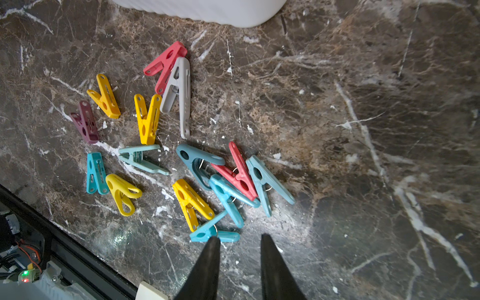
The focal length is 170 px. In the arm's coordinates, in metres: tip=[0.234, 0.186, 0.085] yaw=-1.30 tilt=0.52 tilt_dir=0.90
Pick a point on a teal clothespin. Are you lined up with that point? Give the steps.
Teal clothespin: at (130, 155)
Spot straight below the gripper: (262, 204)
Gap right in the picture: about -0.160 m
Gap up in the picture: about 0.037 m
Picture right, in the arm's axes = (cos(yaw), sin(yaw)) = (cos(-1.30), sin(-1.30)) = (0.267, -0.964)
Picture up, in the arm's axes = (-sin(yaw), cos(yaw)) = (0.964, 0.267)
Move = gap right * picture right + gap up * picture up = -0.160 * (0.267, -0.964) + 0.037 * (0.964, 0.267) = (-0.007, 0.164) m
Target = tip + move = (0.234, 0.186) + (-0.007, 0.164) = (0.227, 0.350) m
Distance to move = sqrt((-0.007)^2 + 0.164^2) = 0.164 m
Lined up (within 0.02 m)? 0.164 >= 0.02, so no
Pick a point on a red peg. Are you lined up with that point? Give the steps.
Red peg: at (240, 179)
Spot straight below the gripper: (262, 204)
Gap right in the picture: about -0.020 m
Gap up in the picture: about 0.020 m
Picture right, in the arm's axes = (cos(yaw), sin(yaw)) = (cos(-1.30), sin(-1.30)) = (0.267, -0.964)
Picture up, in the arm's axes = (-sin(yaw), cos(yaw)) = (0.964, 0.267)
Move = gap right * picture right + gap up * picture up = -0.020 * (0.267, -0.964) + 0.020 * (0.964, 0.267) = (0.014, 0.025) m
Target = tip + move = (0.234, 0.186) + (0.014, 0.025) = (0.248, 0.211) m
Distance to move = sqrt(0.014^2 + 0.025^2) = 0.029 m
Lined up (within 0.02 m)? 0.029 >= 0.02, so no
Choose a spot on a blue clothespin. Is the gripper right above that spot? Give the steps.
Blue clothespin: at (95, 169)
Spot straight below the gripper: (262, 204)
Gap right in the picture: about -0.229 m
Gap up in the picture: about 0.017 m
Picture right, in the arm's axes = (cos(yaw), sin(yaw)) = (cos(-1.30), sin(-1.30)) = (0.267, -0.964)
Picture up, in the arm's axes = (-sin(yaw), cos(yaw)) = (0.964, 0.267)
Move = gap right * picture right + gap up * picture up = -0.229 * (0.267, -0.964) + 0.017 * (0.964, 0.267) = (-0.045, 0.225) m
Target = tip + move = (0.234, 0.186) + (-0.045, 0.225) = (0.189, 0.411) m
Distance to move = sqrt((-0.045)^2 + 0.225^2) = 0.229 m
Lined up (within 0.02 m)? 0.229 >= 0.02, so no
